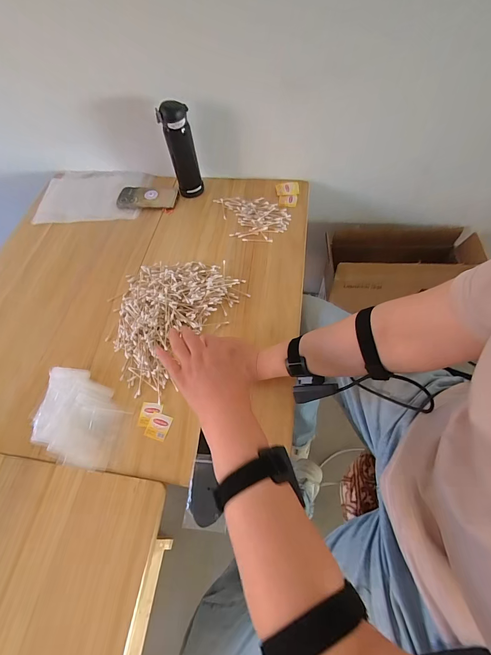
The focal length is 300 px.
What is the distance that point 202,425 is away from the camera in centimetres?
33.6

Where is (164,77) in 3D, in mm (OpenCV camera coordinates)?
(-149, -459, 543)

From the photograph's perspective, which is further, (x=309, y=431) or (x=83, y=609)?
(x=309, y=431)

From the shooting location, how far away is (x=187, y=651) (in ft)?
1.392

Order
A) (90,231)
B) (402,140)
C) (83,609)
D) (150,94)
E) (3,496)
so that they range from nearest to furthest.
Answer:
(83,609) → (3,496) → (150,94) → (402,140) → (90,231)

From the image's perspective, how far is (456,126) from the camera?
0.668 meters

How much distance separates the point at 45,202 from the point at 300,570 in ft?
2.968

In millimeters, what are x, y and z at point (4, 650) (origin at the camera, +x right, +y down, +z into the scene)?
(-317, 424, 388)

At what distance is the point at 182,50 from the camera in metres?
0.449

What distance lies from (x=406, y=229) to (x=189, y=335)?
78.8 cm

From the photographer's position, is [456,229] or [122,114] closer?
[122,114]

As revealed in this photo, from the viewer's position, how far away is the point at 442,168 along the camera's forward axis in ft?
2.452

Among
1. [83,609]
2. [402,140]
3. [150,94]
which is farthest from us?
[402,140]

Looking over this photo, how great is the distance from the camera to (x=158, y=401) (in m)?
0.538

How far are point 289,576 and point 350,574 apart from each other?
255mm

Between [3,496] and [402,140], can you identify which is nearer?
[3,496]

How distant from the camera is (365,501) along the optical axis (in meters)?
0.501

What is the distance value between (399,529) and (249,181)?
789mm

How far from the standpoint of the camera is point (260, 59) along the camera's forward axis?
1.307 feet

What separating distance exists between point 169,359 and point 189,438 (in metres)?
0.190

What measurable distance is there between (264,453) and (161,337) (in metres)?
0.355

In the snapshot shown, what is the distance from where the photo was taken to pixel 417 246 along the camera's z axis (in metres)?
0.907

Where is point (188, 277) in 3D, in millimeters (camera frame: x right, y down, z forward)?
(-121, -106, 626)
